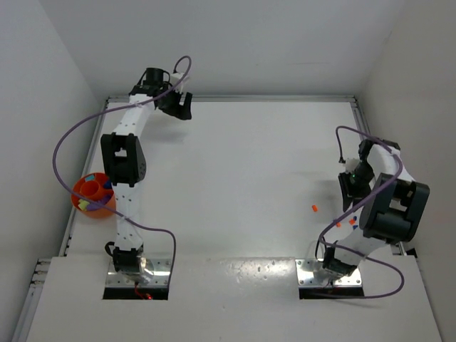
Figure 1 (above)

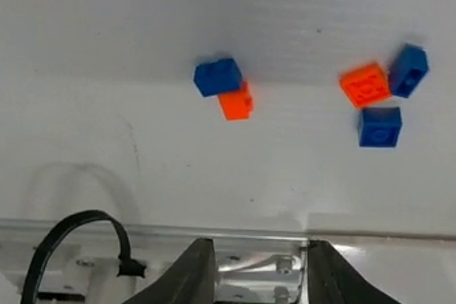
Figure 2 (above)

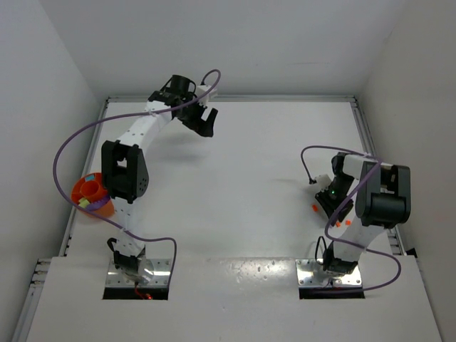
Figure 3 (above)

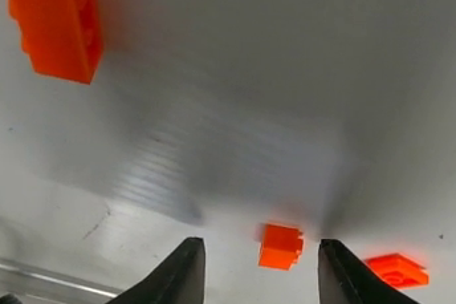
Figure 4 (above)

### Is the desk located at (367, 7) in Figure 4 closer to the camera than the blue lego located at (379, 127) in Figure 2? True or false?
true

